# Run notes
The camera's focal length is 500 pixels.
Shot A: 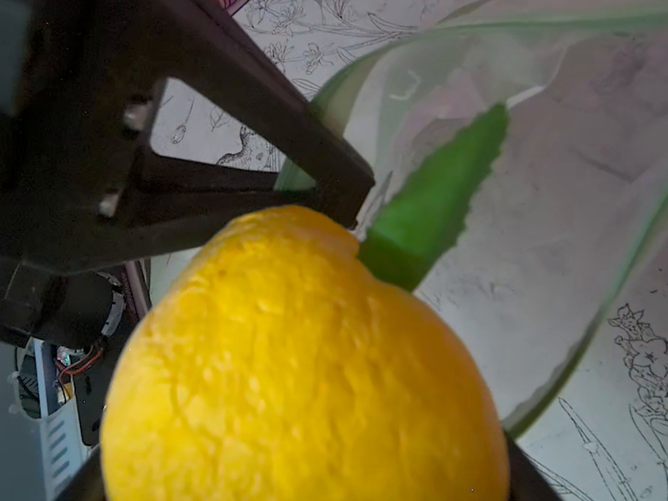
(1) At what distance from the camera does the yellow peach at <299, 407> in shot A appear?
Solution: 0.071 metres
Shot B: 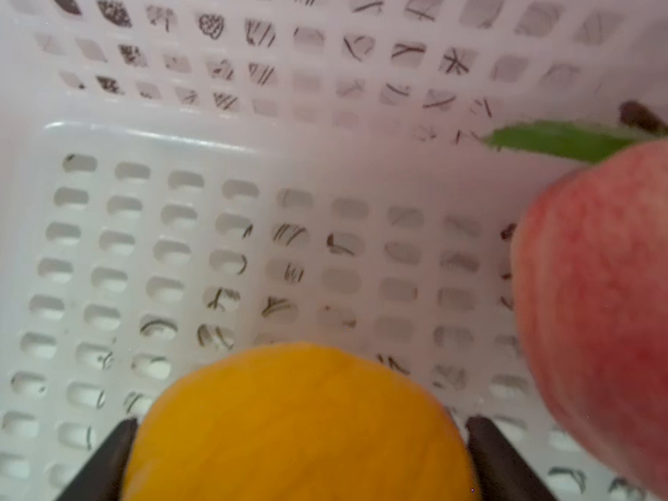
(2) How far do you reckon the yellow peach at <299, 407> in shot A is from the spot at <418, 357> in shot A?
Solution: 0.019 metres
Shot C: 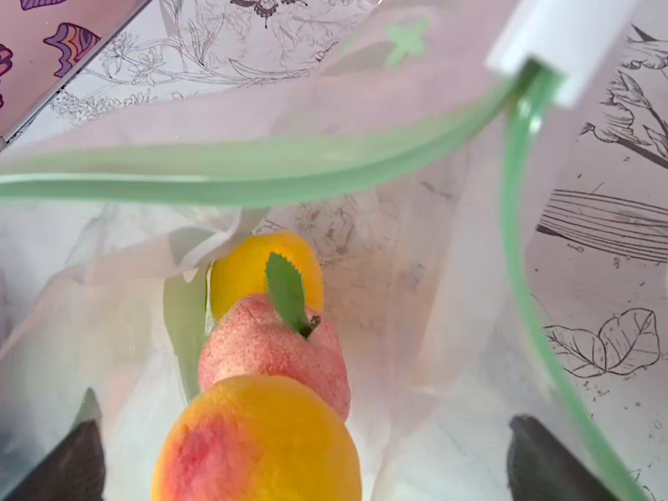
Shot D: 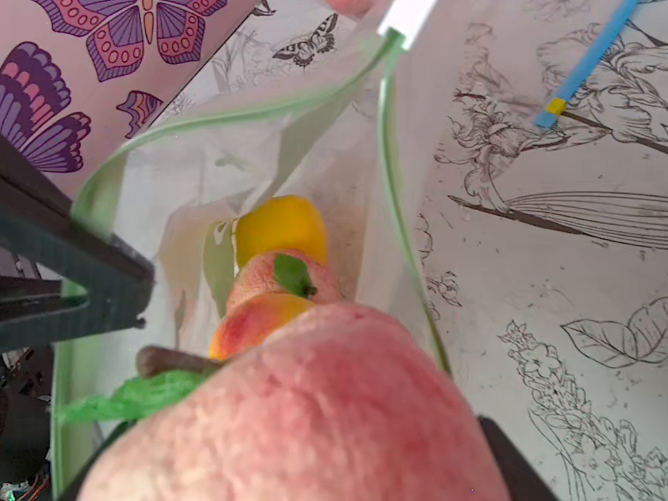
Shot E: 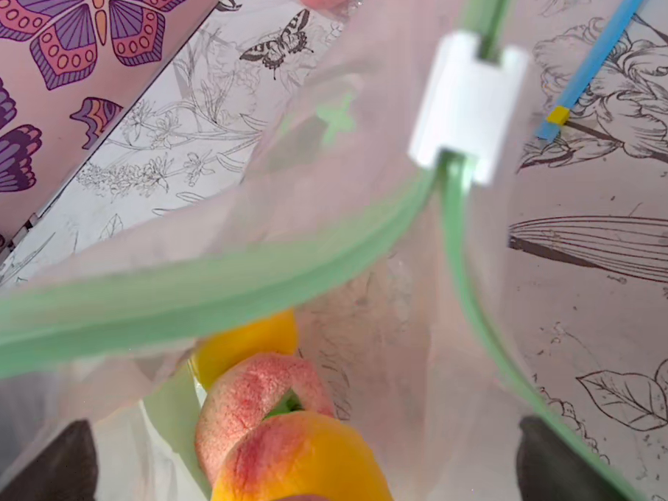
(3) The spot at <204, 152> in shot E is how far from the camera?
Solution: 0.478 metres
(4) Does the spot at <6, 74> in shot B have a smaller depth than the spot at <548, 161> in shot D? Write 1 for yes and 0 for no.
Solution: 1
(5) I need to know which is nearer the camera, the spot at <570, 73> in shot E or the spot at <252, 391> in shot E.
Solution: the spot at <252, 391> in shot E
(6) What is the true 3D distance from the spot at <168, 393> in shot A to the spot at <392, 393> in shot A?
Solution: 0.031 metres
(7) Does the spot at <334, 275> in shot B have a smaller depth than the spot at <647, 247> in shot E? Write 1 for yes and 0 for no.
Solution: 1
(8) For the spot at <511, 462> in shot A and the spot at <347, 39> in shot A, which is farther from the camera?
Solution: the spot at <347, 39> in shot A
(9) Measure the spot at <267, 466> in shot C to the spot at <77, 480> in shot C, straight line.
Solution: 0.073 metres
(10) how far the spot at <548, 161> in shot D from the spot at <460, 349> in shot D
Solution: 0.146 metres
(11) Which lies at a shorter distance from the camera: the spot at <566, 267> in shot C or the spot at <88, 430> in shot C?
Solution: the spot at <88, 430> in shot C
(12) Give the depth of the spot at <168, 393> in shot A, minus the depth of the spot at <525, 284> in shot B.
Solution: -0.028 metres
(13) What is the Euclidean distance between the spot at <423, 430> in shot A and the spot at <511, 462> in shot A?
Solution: 0.024 metres
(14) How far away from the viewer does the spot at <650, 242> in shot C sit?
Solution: 0.321 metres
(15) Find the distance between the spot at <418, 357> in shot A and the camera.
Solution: 0.076 metres
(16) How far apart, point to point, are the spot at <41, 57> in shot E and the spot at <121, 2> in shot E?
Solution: 0.114 metres
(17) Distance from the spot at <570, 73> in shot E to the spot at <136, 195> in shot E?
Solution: 0.404 metres
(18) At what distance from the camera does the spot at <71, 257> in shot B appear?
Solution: 0.138 metres
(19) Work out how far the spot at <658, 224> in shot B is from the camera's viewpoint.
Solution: 0.078 metres
